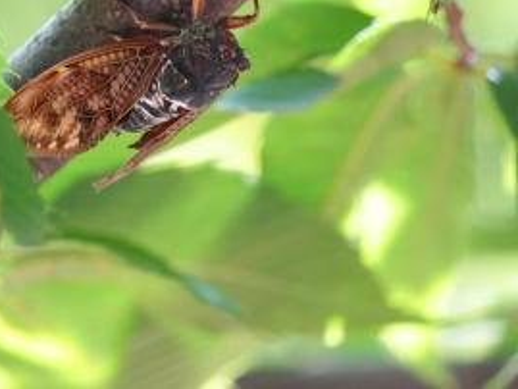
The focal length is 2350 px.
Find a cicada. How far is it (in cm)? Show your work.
Pixel: (131, 87)
Edge pixels: (22, 135), (257, 14)
Span in pixels = √((257 − 22)² + (135 − 14)²) = 264 px
Actual span ≈ 5.6 cm
Depth = focal length × actual span ÷ span in pixels = 2350 × 5.6 ÷ 264 = 49.8 cm
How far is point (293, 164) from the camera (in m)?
0.703
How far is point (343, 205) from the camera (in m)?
0.711
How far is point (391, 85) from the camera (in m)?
0.704
